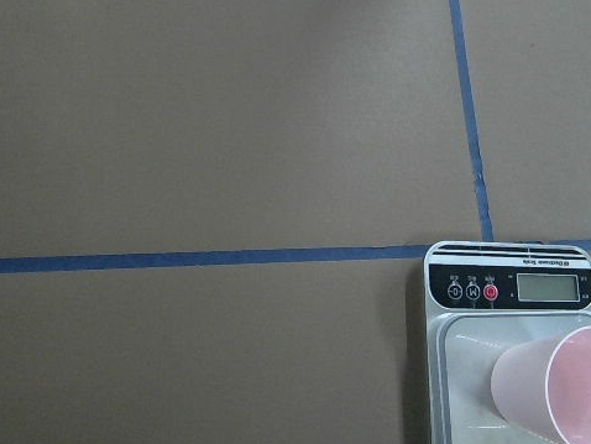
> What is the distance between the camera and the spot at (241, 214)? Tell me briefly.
The spot at (241, 214) sits 429 mm from the camera.
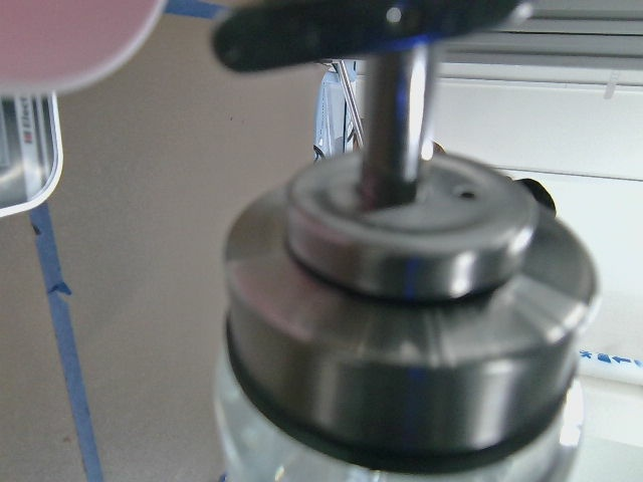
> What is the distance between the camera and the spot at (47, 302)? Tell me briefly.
The spot at (47, 302) sits 211 mm from the camera.
